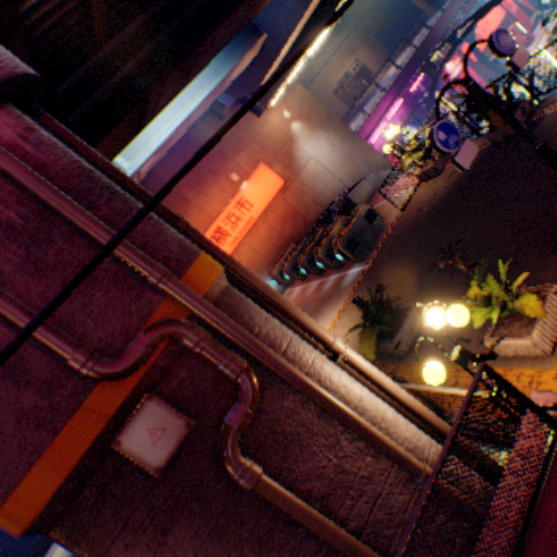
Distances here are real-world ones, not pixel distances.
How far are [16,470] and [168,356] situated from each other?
1.68m

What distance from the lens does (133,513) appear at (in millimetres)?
5630

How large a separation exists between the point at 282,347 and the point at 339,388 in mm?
902

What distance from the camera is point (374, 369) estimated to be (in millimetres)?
7166

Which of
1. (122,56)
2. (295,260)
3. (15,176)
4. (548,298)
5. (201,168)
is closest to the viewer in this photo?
(15,176)

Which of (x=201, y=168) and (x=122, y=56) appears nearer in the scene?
(x=122, y=56)

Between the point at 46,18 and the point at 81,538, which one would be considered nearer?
the point at 81,538

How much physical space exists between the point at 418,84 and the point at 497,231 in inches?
1017

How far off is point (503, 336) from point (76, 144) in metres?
6.74

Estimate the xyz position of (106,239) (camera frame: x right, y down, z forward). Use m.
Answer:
(-1.81, -0.45, 5.50)

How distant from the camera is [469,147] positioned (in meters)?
8.04

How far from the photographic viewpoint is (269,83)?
2.55 m

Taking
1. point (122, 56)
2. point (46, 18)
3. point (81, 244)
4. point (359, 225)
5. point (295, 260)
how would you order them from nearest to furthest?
1. point (81, 244)
2. point (46, 18)
3. point (122, 56)
4. point (359, 225)
5. point (295, 260)

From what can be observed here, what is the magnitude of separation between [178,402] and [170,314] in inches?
37.7

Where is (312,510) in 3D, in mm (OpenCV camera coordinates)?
(394, 2448, 5891)

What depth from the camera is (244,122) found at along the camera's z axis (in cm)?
2509

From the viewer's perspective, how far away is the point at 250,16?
13.1 metres

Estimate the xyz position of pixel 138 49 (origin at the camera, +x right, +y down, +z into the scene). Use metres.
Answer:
(-2.97, -4.90, 10.40)

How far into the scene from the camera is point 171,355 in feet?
19.3

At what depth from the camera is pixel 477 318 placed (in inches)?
313

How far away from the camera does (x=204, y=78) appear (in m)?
16.6

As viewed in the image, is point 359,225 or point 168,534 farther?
point 359,225

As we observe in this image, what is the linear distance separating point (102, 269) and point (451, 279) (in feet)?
26.7
